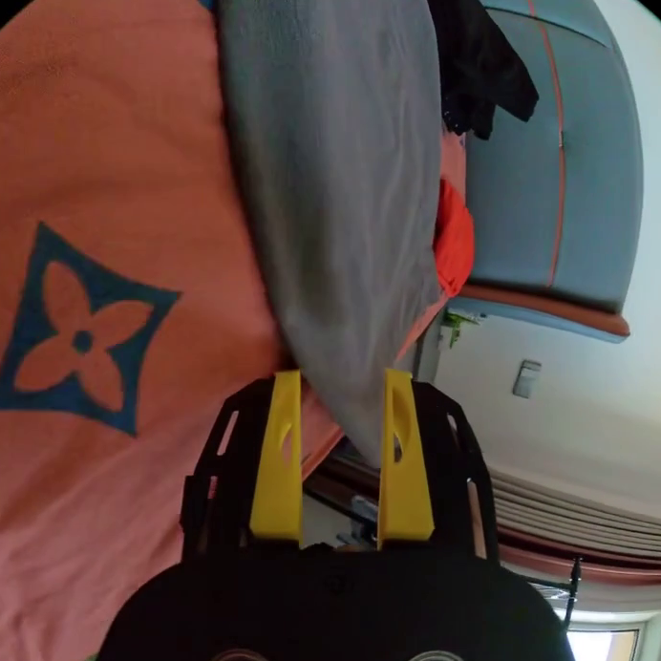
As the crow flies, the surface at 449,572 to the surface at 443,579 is 0.2 centimeters.
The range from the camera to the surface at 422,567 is 3.8 centimeters.
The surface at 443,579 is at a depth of 3.5 centimeters.
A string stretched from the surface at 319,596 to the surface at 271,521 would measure 2.4 centimeters.
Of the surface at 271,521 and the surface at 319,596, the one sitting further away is the surface at 271,521.
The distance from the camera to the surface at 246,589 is 3.4 centimeters.
